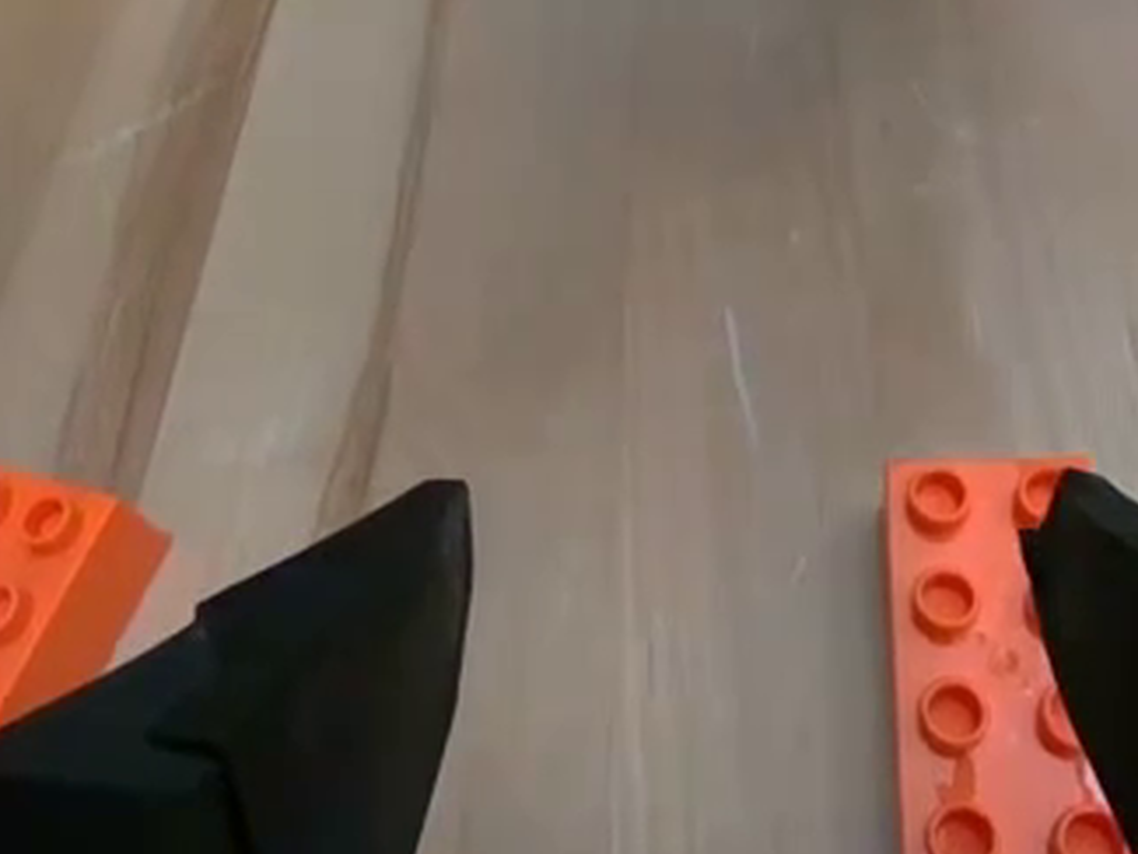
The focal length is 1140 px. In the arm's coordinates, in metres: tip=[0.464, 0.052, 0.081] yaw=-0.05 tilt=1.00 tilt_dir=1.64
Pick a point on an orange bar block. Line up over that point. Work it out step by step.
Orange bar block: pixel (999, 687)
Spot straight below the gripper: (814, 753)
Error right in the image: about 0.027 m
Error up in the image: about 0.002 m
Image right, in the arm's axes = (cos(yaw), sin(yaw)) = (cos(-0.05), sin(-0.05)) = (0.999, -0.050)
Image up, in the arm's axes = (-sin(yaw), cos(yaw)) = (0.050, 0.999)
Move = error right * image right + error up * image up = 0.027 * (0.999, -0.050) + 0.002 * (0.050, 0.999) = (0.027, 0.001) m
Target = tip + move = (0.464, 0.052) + (0.027, 0.001) = (0.491, 0.053) m
Distance to move = sqrt(0.027^2 + 0.001^2) = 0.027 m
Lined up already (within 0.02 m)? 0.027 >= 0.02, so no
